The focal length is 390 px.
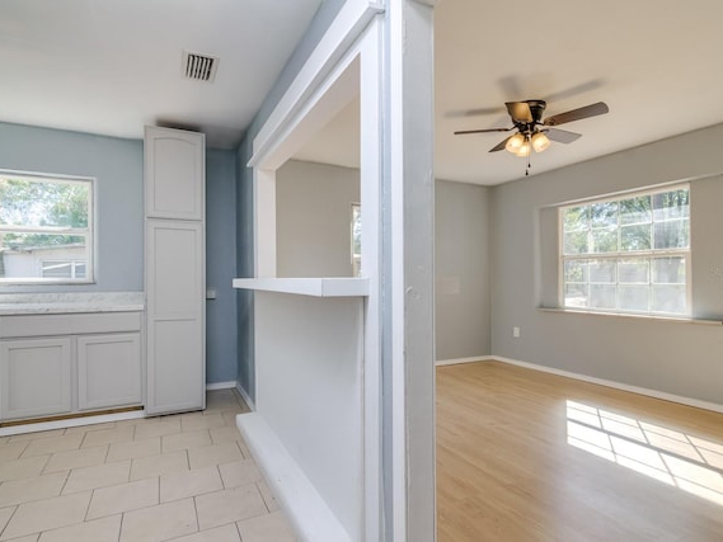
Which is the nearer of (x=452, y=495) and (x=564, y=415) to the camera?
(x=452, y=495)

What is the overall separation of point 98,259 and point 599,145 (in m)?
4.94

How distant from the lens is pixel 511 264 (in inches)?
212

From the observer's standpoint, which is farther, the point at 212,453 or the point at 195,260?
the point at 195,260

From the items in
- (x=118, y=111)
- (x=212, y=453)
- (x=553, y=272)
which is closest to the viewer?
(x=212, y=453)

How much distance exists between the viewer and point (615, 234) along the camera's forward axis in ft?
14.3

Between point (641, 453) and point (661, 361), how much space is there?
1.63 metres

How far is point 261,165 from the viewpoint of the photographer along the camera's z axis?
9.44ft

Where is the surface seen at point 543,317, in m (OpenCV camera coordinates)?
(2.31, 0.60, 4.96)

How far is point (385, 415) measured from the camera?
1.24m

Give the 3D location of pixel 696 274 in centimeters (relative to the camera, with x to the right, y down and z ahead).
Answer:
(307, 4, 360)

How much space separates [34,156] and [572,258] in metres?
5.68

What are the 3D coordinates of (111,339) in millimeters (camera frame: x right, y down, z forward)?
(-2034, 558, 3076)

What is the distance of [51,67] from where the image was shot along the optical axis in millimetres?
2362

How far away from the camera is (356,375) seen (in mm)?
1412

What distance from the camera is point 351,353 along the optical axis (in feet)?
4.78

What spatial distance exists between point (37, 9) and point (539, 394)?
469 centimetres

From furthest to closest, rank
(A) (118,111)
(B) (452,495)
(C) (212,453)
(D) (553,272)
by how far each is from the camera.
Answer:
(D) (553,272) → (A) (118,111) → (C) (212,453) → (B) (452,495)

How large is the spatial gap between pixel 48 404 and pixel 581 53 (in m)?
4.34

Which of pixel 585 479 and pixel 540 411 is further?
pixel 540 411

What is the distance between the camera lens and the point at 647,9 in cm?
191

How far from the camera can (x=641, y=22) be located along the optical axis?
200 centimetres

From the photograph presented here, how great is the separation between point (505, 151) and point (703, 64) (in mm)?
1726
